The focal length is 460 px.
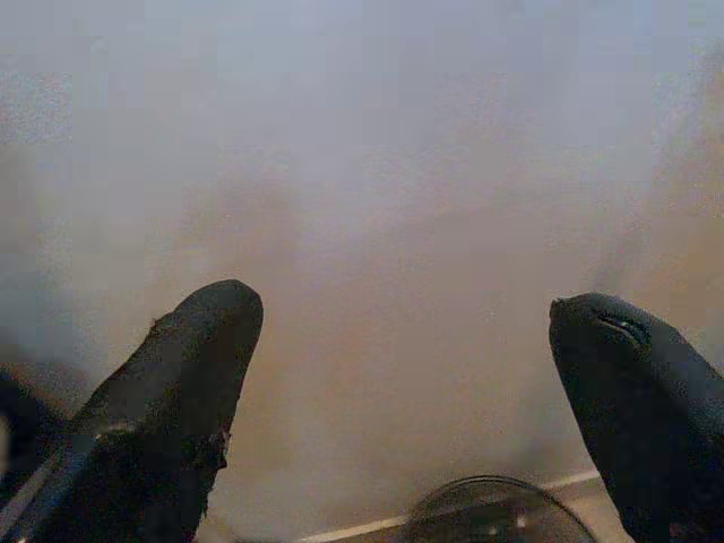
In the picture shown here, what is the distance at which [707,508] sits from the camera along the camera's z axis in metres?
0.080

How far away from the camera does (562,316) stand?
9.7cm

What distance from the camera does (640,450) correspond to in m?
0.071

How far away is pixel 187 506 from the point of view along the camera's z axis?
0.228 feet

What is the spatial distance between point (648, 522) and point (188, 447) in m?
0.070

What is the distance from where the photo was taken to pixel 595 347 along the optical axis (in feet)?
0.274

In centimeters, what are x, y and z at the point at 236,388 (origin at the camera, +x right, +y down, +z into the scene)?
(-2.4, 2.1, 8.4)

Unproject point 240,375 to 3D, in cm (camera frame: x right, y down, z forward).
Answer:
(-2.3, 1.9, 8.5)

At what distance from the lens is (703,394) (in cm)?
6.3

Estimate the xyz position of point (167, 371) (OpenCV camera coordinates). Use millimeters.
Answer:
(-29, 14, 66)

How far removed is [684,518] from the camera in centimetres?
6.4

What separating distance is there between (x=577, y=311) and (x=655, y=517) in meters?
0.037

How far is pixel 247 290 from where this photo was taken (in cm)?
10.8

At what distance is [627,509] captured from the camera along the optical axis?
73 mm

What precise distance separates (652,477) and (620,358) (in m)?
0.018
